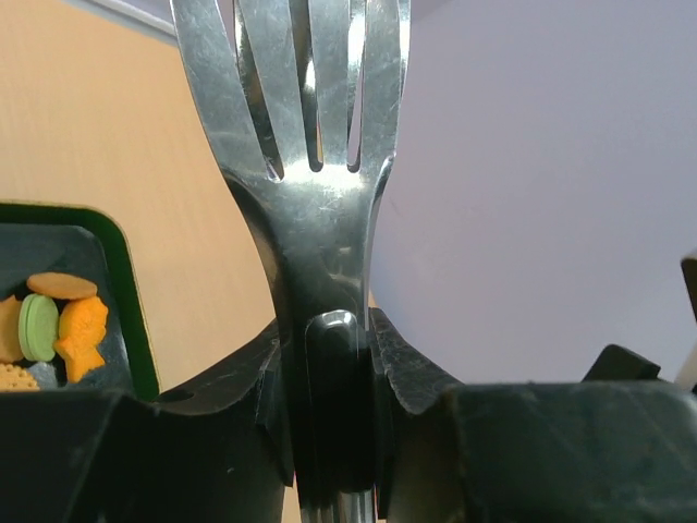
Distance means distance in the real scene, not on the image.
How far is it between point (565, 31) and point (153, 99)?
21.00 inches

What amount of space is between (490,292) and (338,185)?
60.1cm

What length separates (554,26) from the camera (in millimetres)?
575

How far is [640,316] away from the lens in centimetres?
55.9

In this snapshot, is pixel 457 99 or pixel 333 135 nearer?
pixel 333 135

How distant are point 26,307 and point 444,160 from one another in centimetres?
56.8

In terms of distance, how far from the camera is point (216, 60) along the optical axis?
88mm

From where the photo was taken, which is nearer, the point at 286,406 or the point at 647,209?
the point at 286,406

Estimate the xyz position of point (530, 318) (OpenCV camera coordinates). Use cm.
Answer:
(26.6, 7.6, 62.9)

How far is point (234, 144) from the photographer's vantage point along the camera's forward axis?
0.301ft

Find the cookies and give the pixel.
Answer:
(84,325)

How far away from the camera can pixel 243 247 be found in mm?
495

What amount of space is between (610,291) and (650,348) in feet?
0.289

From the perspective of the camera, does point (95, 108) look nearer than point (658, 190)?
Yes

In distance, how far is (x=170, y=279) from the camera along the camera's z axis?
0.400 meters

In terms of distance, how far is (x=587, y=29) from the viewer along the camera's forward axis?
0.557 meters

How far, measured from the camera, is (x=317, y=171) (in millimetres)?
96

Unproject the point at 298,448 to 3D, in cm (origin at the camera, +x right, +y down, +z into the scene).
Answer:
(-1.3, 4.5, 10.6)
